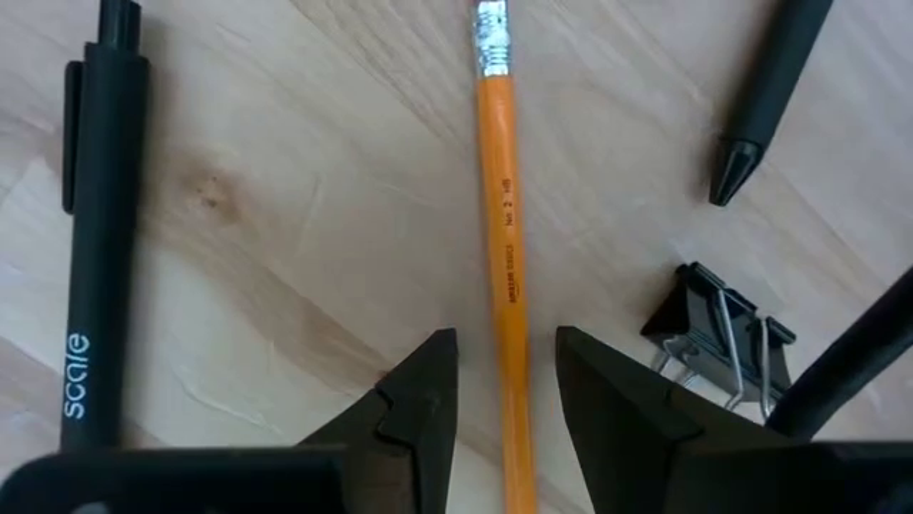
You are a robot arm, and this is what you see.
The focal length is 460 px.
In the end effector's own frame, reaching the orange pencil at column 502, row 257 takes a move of 0.1 centimetres to the left, 2.2 centimetres up and 0.2 centimetres back.
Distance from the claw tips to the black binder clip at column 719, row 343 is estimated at 4.8 centimetres.
